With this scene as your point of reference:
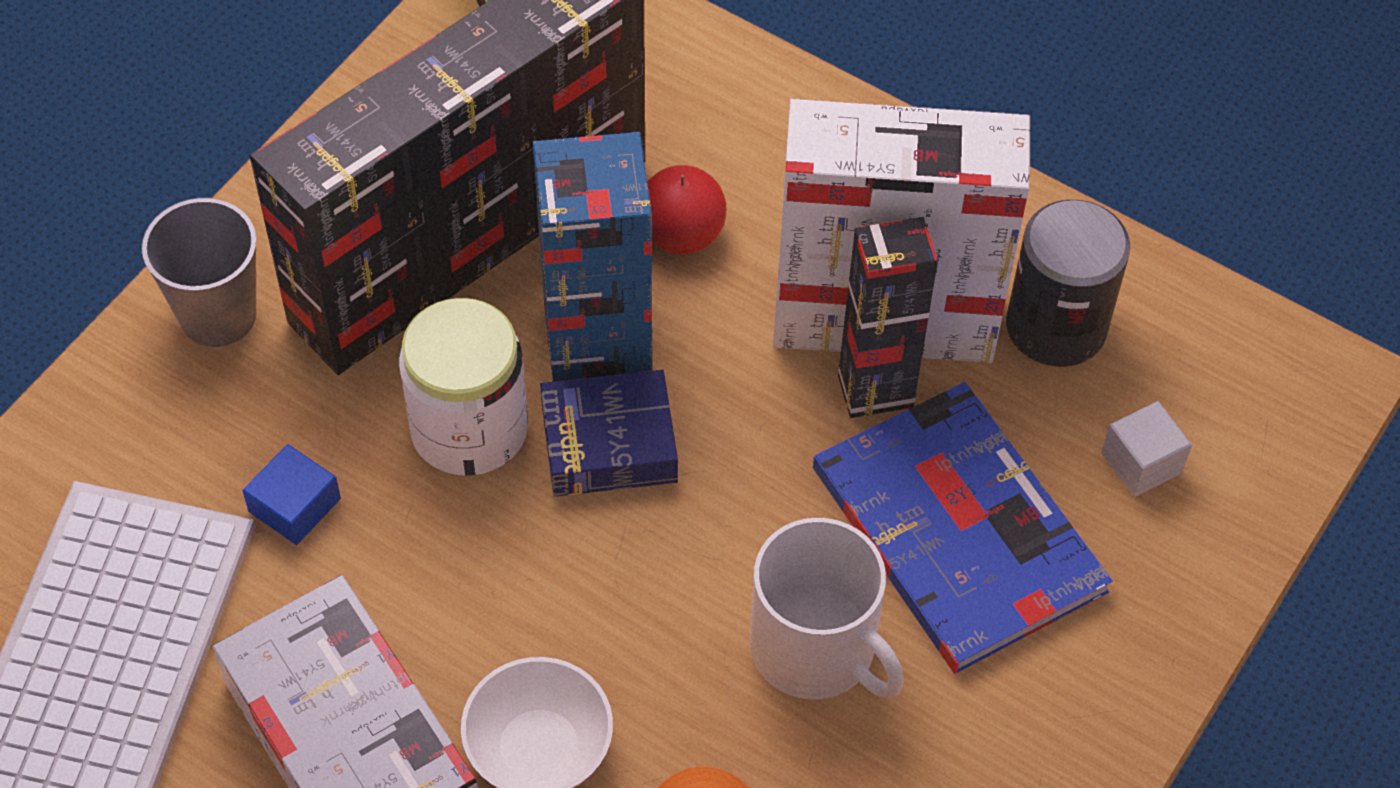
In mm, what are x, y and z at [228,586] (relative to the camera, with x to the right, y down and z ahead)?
(-318, 130, 1662)

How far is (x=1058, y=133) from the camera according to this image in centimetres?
285.5

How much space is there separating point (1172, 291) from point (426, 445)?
0.560m

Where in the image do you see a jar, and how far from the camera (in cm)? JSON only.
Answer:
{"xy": [464, 386], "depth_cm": 163.3}

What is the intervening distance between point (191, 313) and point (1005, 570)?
594 mm

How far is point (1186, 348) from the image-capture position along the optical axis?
1789 millimetres

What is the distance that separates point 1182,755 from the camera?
5.309 feet

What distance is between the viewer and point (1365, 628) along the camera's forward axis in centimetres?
251.8

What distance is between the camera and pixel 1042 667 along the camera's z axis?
5.416ft

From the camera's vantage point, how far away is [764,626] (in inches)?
62.46

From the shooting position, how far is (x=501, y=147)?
67.49 inches

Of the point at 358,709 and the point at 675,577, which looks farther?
the point at 675,577

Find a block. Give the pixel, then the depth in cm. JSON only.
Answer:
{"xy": [292, 494], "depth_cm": 167.7}

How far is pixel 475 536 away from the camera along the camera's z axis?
1.698 m

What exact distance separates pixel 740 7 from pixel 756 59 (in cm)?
104.2

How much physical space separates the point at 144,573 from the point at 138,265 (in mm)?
1137

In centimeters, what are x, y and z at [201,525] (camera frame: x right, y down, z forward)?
(-34.0, 9.0, 168.0)

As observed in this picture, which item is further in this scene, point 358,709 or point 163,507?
point 163,507
